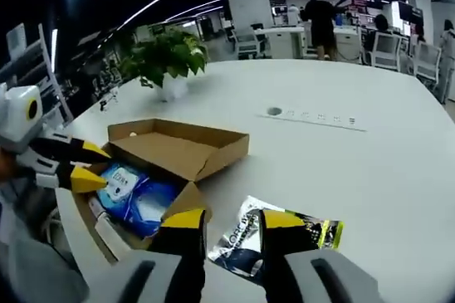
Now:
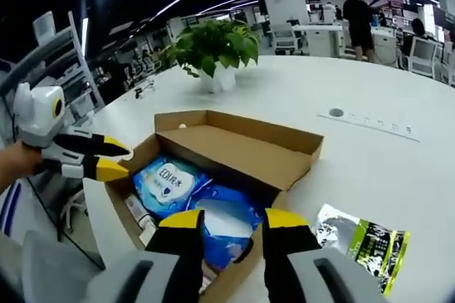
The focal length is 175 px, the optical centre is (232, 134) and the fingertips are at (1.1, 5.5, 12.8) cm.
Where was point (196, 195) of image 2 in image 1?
[137, 191]
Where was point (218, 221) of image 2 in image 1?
[151, 209]
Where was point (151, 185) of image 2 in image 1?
[107, 187]
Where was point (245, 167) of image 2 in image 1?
[172, 165]
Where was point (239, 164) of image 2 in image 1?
[166, 163]
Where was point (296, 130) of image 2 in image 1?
[224, 131]
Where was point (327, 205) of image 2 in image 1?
[251, 197]
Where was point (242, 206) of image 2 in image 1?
[169, 196]
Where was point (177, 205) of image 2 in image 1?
[124, 201]
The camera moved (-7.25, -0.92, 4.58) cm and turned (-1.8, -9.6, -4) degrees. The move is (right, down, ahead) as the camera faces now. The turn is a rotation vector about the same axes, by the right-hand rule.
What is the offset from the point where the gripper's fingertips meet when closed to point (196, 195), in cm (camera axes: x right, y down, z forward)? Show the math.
Same point in image 1: (137, 191)
Lens distortion: too large to triangulate
Estimated depth ≈ 24.1 cm
Right of the camera ≈ -5.1 cm
Down from the camera ≈ 9.0 cm
From the fingertips = (right, down, depth) - fingertips = (-5.1, 9.0, 24.1) - (1.1, 5.5, 12.8) = (-6.2, 3.5, 11.3) cm
Is that point where the fingertips would close? no
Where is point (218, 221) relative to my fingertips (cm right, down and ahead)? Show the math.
Same point in image 1: (151, 209)
Lens distortion: too large to triangulate
Estimated depth ≈ 19.8 cm
Right of the camera ≈ -1.7 cm
Down from the camera ≈ 10.8 cm
From the fingertips = (right, down, depth) - fingertips = (-1.7, 10.8, 19.8) - (1.1, 5.5, 12.8) = (-2.8, 5.3, 7.0) cm
Is that point where the fingertips would close? no
